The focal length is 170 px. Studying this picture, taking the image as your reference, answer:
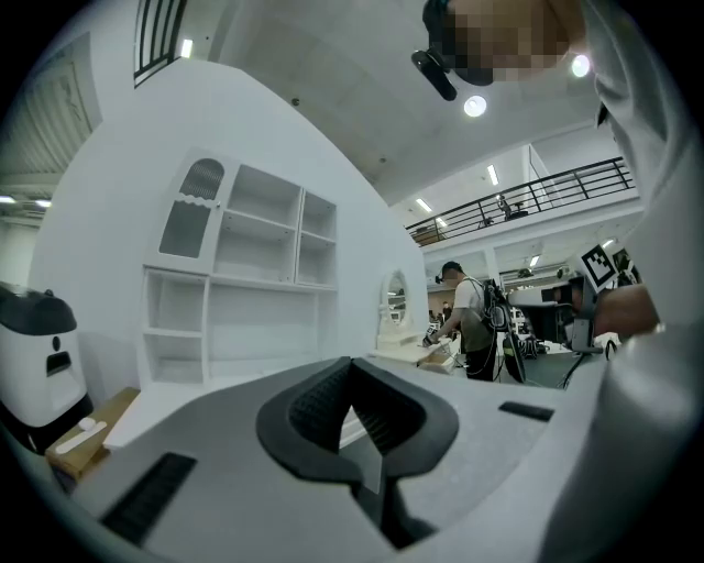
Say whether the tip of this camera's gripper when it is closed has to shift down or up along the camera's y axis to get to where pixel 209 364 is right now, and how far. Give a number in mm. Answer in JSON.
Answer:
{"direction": "down", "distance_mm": 394}

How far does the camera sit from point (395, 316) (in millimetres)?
1835

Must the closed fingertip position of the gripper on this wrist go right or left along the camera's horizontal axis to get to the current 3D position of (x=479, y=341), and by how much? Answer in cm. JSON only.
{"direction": "right", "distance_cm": 103.4}

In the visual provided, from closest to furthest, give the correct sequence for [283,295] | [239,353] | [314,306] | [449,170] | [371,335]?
[239,353]
[283,295]
[314,306]
[371,335]
[449,170]

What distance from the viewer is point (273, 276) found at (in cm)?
100.0

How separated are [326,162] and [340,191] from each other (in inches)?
14.21

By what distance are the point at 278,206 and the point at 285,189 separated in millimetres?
155

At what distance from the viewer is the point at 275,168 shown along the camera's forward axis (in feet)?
3.57

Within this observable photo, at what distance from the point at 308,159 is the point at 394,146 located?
4.39m

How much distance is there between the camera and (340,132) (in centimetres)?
368.0

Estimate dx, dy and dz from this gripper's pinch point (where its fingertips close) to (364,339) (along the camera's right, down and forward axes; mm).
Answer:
(114, 476, 1326)

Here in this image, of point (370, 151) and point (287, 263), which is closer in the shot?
point (287, 263)

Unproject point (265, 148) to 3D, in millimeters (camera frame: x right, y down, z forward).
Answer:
(-682, -1053, 1039)

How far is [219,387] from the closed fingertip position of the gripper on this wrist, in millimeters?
897

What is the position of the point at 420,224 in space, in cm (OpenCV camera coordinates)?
(212.9, -169.5, 472.2)

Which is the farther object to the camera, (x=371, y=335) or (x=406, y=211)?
(x=406, y=211)

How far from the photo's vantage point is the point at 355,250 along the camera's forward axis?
5.069 ft

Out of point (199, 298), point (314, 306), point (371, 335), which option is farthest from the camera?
point (371, 335)

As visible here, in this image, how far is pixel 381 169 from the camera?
16.497ft

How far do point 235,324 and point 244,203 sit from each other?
0.75m

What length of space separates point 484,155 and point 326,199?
216.15 inches

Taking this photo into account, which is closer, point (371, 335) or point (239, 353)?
point (239, 353)

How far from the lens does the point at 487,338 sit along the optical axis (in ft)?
3.54

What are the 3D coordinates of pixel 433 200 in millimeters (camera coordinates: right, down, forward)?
(2913, -2802, 5166)

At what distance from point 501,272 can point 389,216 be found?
3.15 m

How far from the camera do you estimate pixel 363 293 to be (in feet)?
5.00

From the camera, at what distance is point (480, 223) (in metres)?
3.47
